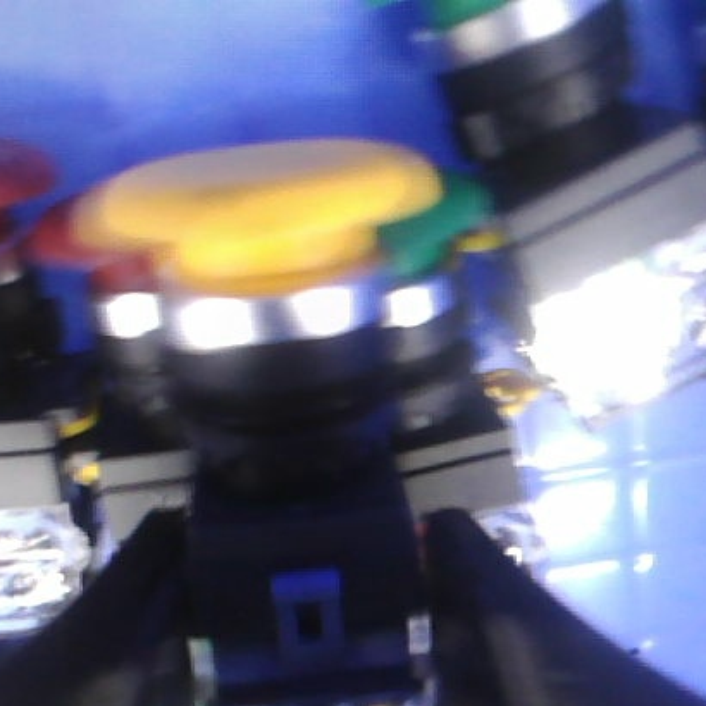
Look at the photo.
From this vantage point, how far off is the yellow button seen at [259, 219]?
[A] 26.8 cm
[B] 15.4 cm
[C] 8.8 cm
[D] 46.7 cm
[C] 8.8 cm

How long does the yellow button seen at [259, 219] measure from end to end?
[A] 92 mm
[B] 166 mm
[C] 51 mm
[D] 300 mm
[C] 51 mm

